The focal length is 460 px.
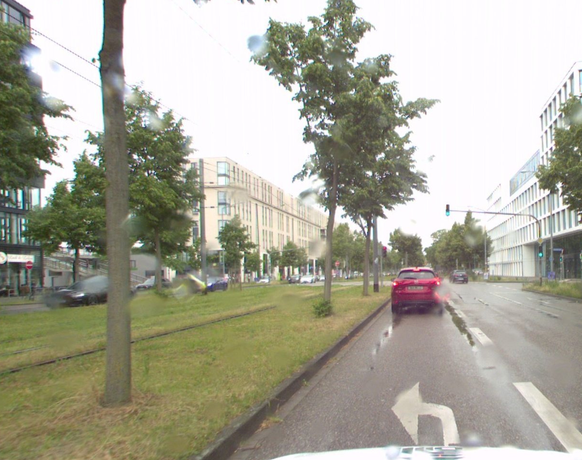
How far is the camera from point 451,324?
1204 centimetres

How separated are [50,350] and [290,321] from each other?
18.4 feet

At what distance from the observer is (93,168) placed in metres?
26.6

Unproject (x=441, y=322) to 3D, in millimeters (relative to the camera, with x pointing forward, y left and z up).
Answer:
(12734, -4334, -2612)

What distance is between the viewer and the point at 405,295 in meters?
15.3

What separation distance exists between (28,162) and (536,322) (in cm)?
1742

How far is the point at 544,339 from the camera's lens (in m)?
8.62

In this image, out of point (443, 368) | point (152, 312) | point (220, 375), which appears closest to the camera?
point (220, 375)

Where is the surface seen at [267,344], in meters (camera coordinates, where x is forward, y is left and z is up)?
(9.01, 0.37, -2.13)

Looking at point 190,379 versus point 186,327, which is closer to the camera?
point 190,379

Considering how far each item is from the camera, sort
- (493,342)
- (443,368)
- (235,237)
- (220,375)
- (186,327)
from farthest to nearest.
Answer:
(235,237) → (186,327) → (493,342) → (443,368) → (220,375)

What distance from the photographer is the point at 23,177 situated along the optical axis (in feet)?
62.0

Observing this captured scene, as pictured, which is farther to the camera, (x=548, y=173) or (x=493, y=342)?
(x=548, y=173)

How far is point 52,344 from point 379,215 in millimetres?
18191

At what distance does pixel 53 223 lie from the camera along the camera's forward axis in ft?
124

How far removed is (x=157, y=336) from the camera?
11.3 m

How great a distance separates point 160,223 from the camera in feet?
91.8

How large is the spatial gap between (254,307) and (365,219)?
31.2ft

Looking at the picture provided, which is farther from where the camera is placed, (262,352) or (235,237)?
(235,237)

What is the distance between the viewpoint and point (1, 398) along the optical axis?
6480 millimetres

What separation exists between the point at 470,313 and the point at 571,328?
4.55 metres

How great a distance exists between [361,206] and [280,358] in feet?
59.9

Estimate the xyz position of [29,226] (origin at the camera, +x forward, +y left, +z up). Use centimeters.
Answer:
(3785, 1687, 1)
